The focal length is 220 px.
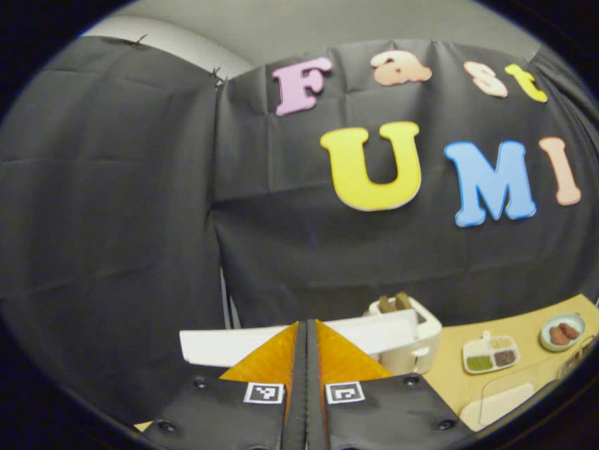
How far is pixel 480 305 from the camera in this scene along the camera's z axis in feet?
1.88

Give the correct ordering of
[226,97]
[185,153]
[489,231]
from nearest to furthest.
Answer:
[489,231]
[185,153]
[226,97]

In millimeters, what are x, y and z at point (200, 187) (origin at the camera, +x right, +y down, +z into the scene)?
(-440, -187, 892)

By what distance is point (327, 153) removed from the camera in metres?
0.78

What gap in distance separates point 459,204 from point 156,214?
1086 millimetres

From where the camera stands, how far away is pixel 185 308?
0.74 meters

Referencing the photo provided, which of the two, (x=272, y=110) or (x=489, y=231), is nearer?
(x=489, y=231)

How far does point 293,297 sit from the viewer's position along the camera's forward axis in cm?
83.4

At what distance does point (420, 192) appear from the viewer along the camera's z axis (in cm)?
65.7

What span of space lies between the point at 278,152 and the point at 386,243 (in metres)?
0.58

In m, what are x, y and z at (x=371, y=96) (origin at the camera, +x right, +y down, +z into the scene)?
(0.287, -0.582, 0.708)

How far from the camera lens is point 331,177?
775mm

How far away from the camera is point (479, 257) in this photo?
22.80 inches

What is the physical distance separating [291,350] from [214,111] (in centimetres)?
124.8

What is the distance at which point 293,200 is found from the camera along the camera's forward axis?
82.8cm

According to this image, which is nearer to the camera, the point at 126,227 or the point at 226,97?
the point at 126,227

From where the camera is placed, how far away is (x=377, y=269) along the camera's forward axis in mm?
720

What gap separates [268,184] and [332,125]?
14.69 inches

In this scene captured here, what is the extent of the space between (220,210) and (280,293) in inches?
19.15

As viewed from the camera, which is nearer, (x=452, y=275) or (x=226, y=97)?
(x=452, y=275)

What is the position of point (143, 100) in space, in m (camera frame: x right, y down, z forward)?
(-0.665, -0.592, 0.605)

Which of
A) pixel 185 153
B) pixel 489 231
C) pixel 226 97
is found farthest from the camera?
pixel 226 97

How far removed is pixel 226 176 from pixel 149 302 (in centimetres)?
68.8
